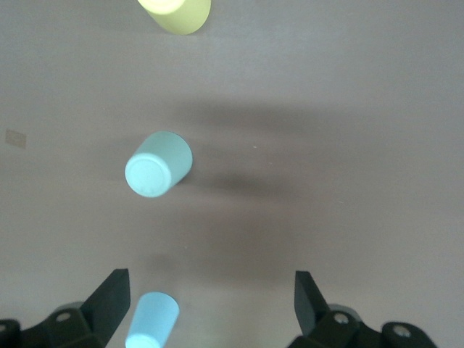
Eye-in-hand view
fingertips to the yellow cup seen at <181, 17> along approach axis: 15.8 centimetres
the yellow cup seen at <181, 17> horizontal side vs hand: Left
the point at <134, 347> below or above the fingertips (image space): Below
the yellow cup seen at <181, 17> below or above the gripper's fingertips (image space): Above
